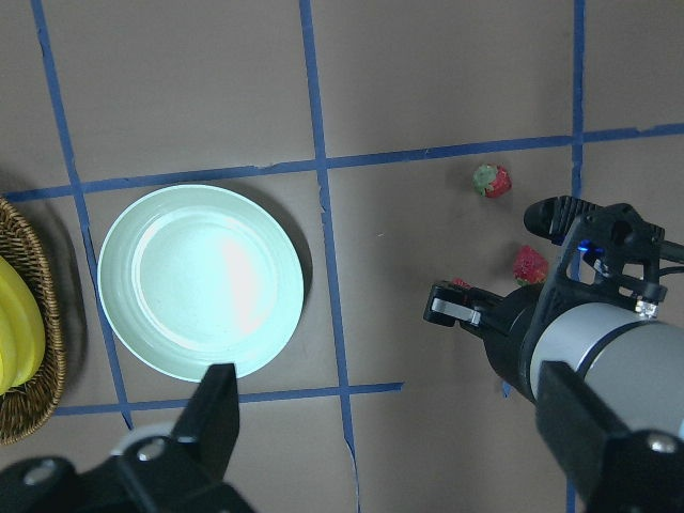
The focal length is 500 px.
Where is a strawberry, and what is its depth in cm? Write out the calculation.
Pixel: (490, 179)
Edges: (473, 181), (510, 181)
Apparent span = 510 − 473 = 37 px
Actual span ≈ 3.1 cm
Distance from the camera = focal length × actual span ÷ apparent span = 500 × 3.1 ÷ 37 = 41.9 cm
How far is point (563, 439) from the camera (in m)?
0.127
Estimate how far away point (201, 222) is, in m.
0.480
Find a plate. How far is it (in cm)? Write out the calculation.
Pixel: (200, 283)
Edges: (98, 283), (302, 283)
Apparent span = 302 − 98 = 204 px
Actual span ≈ 19.6 cm
Distance from the camera = focal length × actual span ÷ apparent span = 500 × 19.6 ÷ 204 = 48.0 cm
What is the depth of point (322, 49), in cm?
44.8
